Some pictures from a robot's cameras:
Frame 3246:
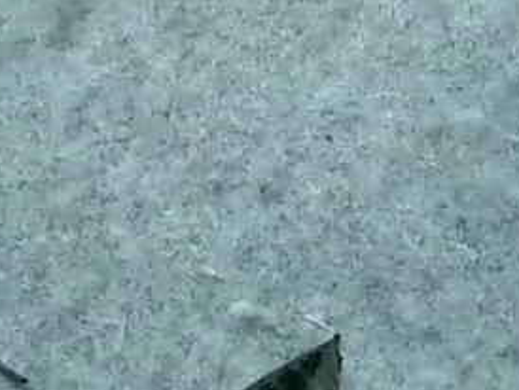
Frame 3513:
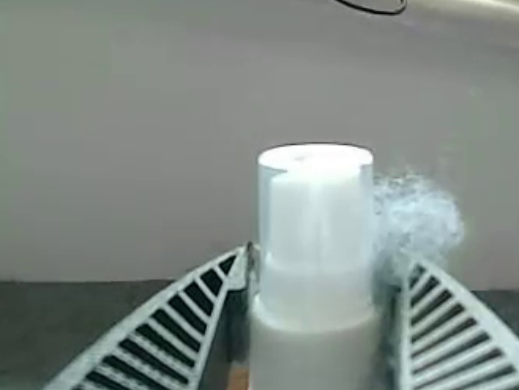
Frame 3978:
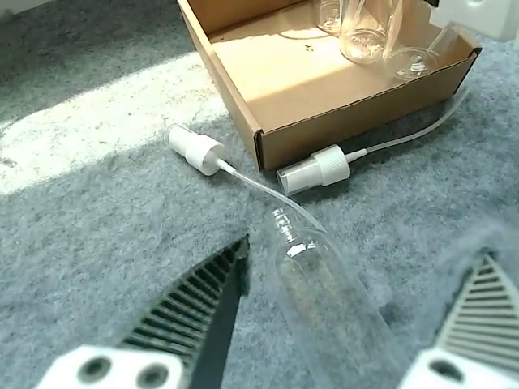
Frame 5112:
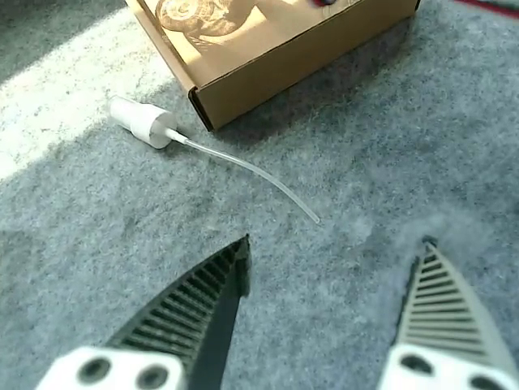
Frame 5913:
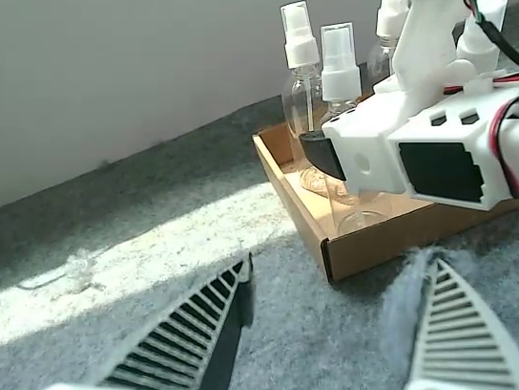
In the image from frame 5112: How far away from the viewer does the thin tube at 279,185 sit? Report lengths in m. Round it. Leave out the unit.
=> 0.21
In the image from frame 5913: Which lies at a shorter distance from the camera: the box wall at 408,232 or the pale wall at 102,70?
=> box wall
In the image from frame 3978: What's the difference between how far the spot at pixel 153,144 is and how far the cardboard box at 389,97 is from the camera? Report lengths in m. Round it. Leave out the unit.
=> 0.04
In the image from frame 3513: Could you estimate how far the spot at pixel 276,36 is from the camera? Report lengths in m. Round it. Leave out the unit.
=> 0.46
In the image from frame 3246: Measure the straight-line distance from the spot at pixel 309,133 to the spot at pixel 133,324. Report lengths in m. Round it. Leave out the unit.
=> 0.06
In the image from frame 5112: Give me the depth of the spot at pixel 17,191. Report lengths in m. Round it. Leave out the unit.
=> 0.23
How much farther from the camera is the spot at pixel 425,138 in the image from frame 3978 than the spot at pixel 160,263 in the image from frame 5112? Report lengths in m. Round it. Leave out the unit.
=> 0.04
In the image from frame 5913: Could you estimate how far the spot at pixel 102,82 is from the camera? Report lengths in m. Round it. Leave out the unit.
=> 0.44
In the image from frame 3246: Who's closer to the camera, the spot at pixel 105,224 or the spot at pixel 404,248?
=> spot at pixel 404,248
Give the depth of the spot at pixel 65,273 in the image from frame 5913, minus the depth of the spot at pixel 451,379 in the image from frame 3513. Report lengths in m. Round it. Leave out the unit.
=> 0.26
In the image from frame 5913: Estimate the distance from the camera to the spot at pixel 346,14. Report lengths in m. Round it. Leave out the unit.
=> 0.49
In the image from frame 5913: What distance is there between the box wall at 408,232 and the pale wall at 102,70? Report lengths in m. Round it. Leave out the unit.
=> 0.33
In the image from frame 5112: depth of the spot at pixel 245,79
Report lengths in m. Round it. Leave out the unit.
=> 0.19
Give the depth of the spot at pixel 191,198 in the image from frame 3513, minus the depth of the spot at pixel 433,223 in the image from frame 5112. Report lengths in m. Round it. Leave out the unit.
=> 0.33
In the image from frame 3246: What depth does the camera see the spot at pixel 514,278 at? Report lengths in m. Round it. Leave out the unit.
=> 0.16
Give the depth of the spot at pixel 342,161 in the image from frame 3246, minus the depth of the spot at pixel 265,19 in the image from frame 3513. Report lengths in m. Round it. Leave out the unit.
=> -0.27
